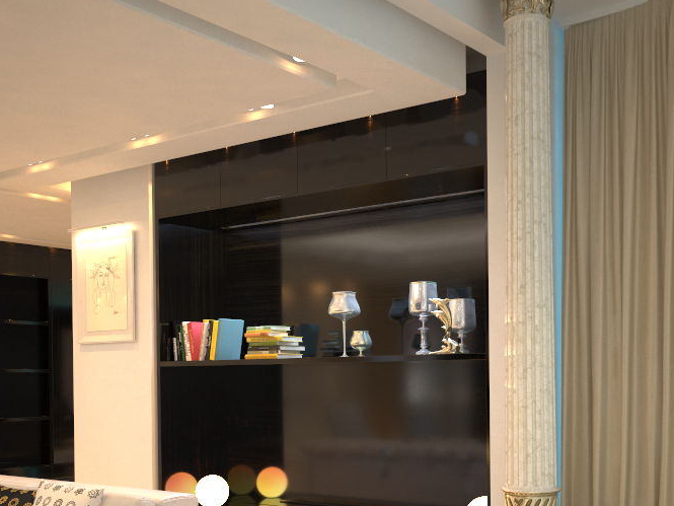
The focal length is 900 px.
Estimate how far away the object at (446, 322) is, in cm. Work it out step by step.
Edge pixels: (441, 298), (445, 353)
Actual span: about 28.6 cm
Span in the image = sqrt((445 - 441)^2 + (353 - 298)^2) = 55 px
Distance = focal length * actual span / span in the image = 900 * 28.6 / 55 = 468.0 cm
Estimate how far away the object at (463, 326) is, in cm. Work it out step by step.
Edge pixels: (461, 297), (464, 352)
Actual span: about 29.8 cm
Span in the image = sqrt((464 - 461)^2 + (352 - 297)^2) = 55 px
Distance = focal length * actual span / span in the image = 900 * 29.8 / 55 = 487.6 cm
